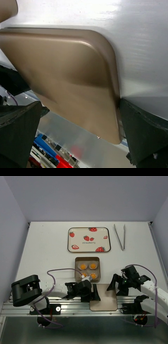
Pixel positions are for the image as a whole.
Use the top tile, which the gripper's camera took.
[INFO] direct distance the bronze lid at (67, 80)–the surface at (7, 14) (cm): 9.0
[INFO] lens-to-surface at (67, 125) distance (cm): 30.4
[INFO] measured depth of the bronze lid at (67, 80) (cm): 15.3
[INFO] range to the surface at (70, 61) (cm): 12.5
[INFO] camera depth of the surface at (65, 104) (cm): 21.0
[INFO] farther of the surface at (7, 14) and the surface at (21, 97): surface at (21, 97)
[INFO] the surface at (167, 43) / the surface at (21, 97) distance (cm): 37.0
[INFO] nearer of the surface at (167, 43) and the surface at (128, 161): surface at (167, 43)
